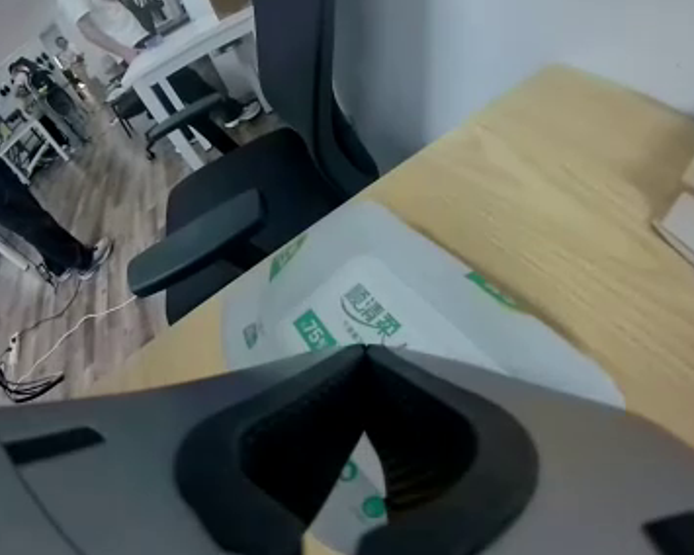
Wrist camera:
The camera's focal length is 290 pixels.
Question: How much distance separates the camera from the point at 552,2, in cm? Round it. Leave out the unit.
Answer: 18

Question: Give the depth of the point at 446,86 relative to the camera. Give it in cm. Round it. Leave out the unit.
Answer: 42

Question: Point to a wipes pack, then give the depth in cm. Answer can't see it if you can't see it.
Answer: 395,290, 14cm

